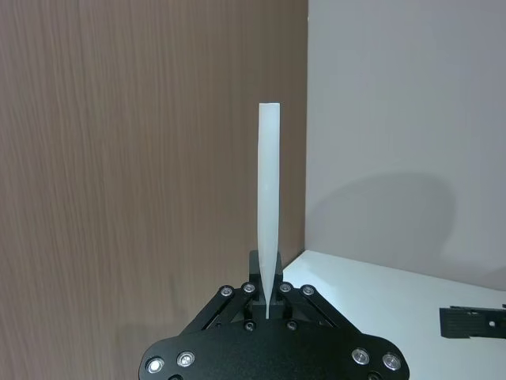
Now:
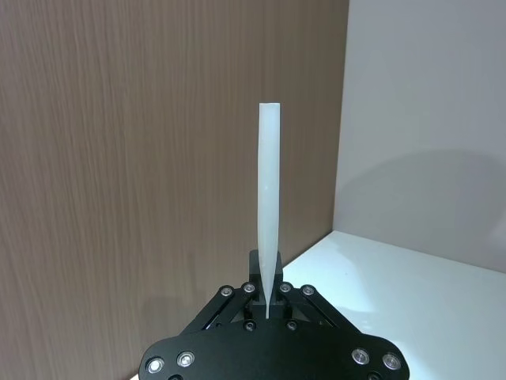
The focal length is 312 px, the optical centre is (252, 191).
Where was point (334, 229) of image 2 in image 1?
[306, 248]
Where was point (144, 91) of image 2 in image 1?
[122, 134]
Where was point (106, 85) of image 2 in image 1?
[87, 131]
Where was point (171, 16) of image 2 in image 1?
[147, 65]
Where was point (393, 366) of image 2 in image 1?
on the gripper
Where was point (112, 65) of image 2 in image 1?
[93, 113]
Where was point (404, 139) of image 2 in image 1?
[365, 163]
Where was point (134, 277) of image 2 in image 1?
[114, 307]
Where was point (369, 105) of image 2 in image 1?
[333, 132]
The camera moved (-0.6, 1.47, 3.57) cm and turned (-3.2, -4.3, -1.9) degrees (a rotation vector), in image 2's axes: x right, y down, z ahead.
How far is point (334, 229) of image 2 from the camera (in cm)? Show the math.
Match in image 1: (306, 248)
Lens distortion: small
With the camera's turn undone = (306, 248) rotated by (3.2, 4.3, 1.9) degrees = (328, 233)
Disparity in x = 328 - 334 = -6 px, too small to triangulate
Estimated depth: about 82.2 cm
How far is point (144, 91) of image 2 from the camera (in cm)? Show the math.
Match in image 1: (122, 134)
Lens distortion: small
With the camera's turn undone = (122, 134) rotated by (3.2, 4.3, 1.9) degrees = (150, 114)
Disparity in y = 114 - 91 = 23 px
Pixels from centre = 114 - 191 = -77 px
Depth = (focal length * move down - pixels from centre * move ahead) / disparity = (312 * 1.47 - (-77) * 3.57) / 23 = (458.64 - (-274.89)) / 23 = 733.53 / 23 = 31.9 cm
